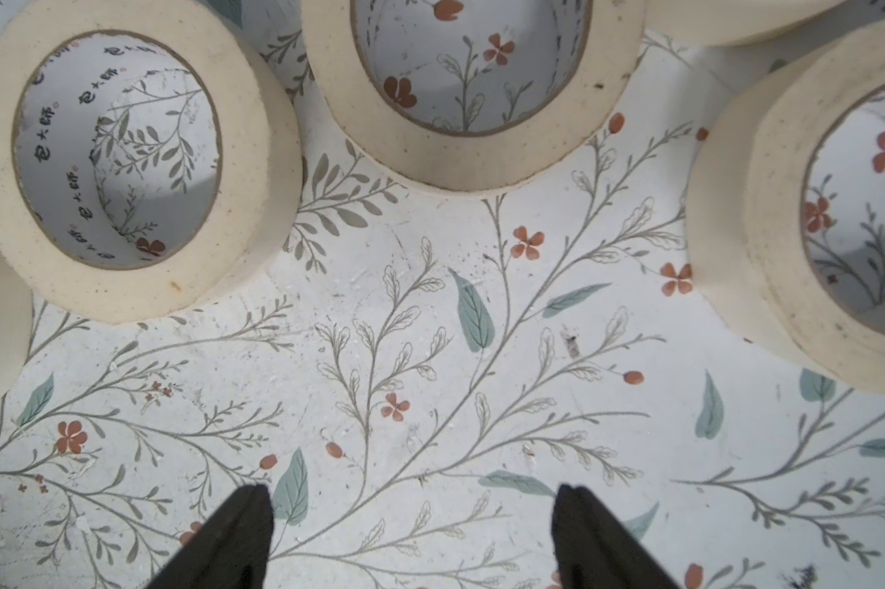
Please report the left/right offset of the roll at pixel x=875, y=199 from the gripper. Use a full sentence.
The sideways correction needed to align the end effector with the roll at pixel x=875, y=199 is 7.2 in right.
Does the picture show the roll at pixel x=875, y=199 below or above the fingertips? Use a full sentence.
The roll at pixel x=875, y=199 appears above the fingertips in the picture.
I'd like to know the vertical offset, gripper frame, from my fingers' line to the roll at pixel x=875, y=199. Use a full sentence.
Seen from the wrist camera, the roll at pixel x=875, y=199 sits off the gripper axis vertically, at 1.1 in up.
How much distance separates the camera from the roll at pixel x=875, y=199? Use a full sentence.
The distance from the camera to the roll at pixel x=875, y=199 is 7.0 in.
